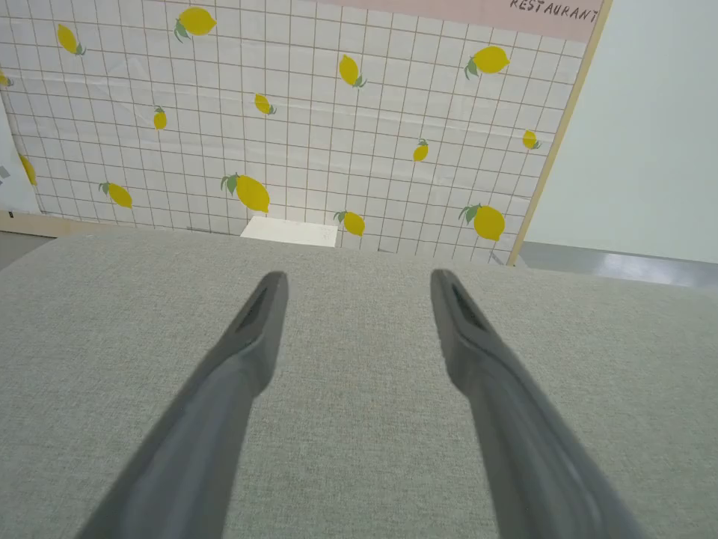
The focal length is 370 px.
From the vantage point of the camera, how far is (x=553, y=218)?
113.0 centimetres

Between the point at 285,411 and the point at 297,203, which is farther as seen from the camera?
the point at 297,203

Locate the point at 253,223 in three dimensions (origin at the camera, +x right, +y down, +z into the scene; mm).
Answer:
(-265, -118, 915)

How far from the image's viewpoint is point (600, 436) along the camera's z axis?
243 millimetres

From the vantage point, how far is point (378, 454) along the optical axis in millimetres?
212

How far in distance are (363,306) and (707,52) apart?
117.1 cm

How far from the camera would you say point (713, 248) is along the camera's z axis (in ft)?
3.86

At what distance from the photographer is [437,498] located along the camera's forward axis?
0.20 m

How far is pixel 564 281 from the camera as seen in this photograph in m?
0.42

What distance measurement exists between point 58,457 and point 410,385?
209mm

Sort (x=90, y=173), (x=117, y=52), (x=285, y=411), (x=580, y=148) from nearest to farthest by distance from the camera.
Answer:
(x=285, y=411) < (x=117, y=52) < (x=90, y=173) < (x=580, y=148)

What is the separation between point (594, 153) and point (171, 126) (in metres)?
1.11

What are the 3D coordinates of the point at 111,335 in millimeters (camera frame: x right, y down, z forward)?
(-184, 49, 265)

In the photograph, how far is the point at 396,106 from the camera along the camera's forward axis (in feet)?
2.60

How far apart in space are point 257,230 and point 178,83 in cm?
36.4

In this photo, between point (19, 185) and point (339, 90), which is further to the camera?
point (19, 185)

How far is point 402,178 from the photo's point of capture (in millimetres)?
880

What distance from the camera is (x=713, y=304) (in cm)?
42.2

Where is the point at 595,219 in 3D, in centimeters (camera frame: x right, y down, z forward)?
(71.9, -15.3, 113.0)

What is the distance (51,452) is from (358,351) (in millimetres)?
192

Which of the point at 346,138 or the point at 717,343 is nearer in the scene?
the point at 717,343

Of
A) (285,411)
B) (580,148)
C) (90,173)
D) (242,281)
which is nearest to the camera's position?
(285,411)

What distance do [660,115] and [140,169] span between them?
135.2 centimetres
